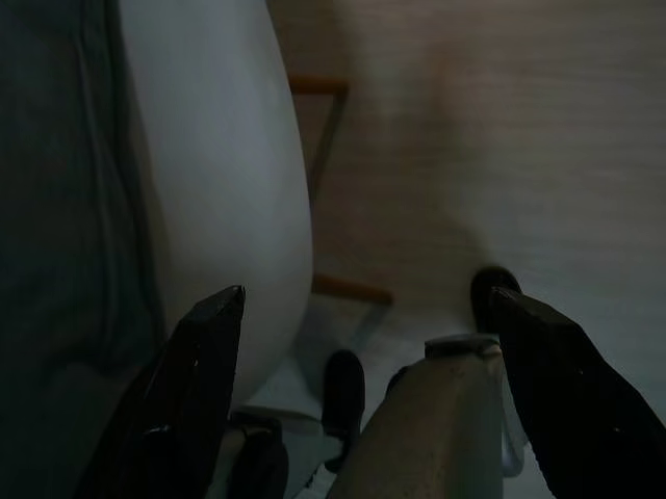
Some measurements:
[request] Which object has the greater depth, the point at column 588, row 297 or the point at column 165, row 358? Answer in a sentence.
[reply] The point at column 588, row 297 is the farther one.
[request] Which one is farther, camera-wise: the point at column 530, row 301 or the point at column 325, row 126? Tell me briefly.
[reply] Farther: the point at column 325, row 126
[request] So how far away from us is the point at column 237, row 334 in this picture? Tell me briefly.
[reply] Roughly 0.109 metres.
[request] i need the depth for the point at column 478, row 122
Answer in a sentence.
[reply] The point at column 478, row 122 sits about 0.576 metres away.
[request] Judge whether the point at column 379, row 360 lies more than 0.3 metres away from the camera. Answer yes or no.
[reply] Yes.
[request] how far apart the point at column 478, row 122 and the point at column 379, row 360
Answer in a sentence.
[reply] I'd say 0.373 metres.
